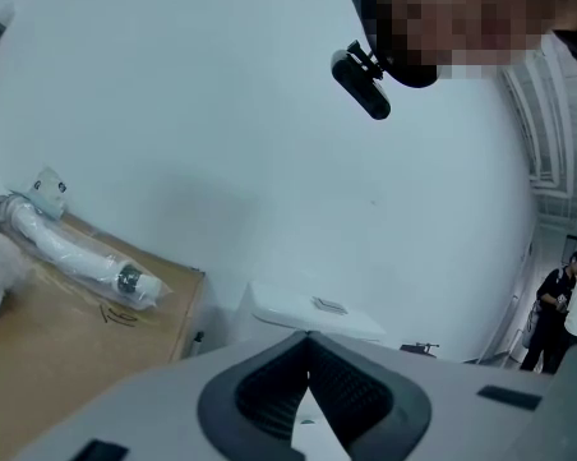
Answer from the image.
1. What's the camera depth reading for the spot at (x=264, y=165), in inches?
19.3
2. Is the spot at (x=276, y=291) nearer to the camera than the spot at (x=313, y=217), or the other way round?
spot at (x=276, y=291)
3. The spot at (x=207, y=341) — depth, in inches?
19.9
4. Distance of the spot at (x=167, y=309) from the lens, in inches?
11.7
5. Going by depth from the camera, is the spot at (x=441, y=303) the nearer one relative to the spot at (x=292, y=61)? (yes/no)
No.
